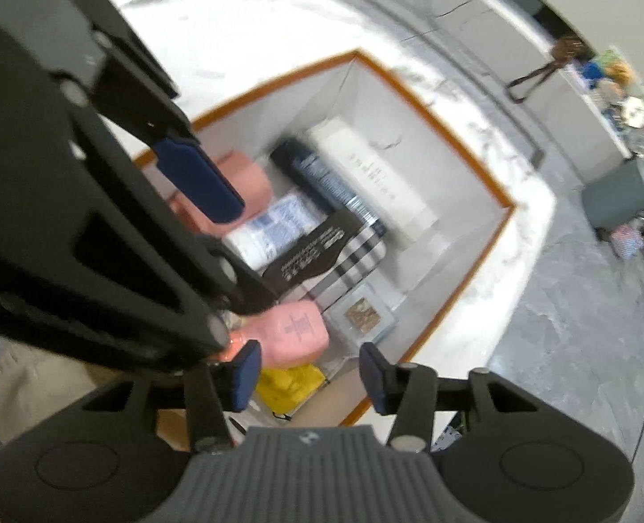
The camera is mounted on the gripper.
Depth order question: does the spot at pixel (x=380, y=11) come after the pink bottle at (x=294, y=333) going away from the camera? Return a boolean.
true
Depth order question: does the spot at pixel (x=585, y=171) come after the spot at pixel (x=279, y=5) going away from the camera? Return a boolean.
true
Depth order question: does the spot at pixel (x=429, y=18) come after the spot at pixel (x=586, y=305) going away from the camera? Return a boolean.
true
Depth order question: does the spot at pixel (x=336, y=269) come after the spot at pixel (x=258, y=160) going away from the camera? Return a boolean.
false
